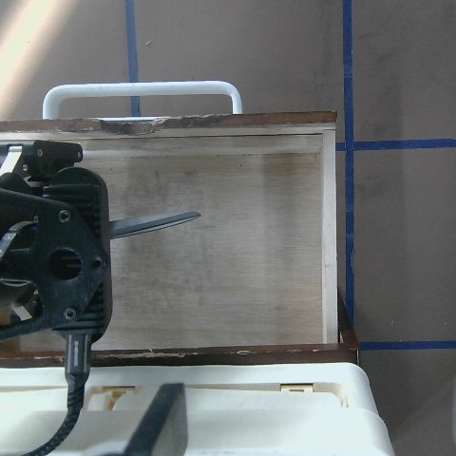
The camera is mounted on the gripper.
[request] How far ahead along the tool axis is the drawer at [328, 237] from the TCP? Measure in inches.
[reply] I'd say 7.8 inches.
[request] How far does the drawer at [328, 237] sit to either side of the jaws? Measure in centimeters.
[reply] About 2.2 centimeters to the right, I think.
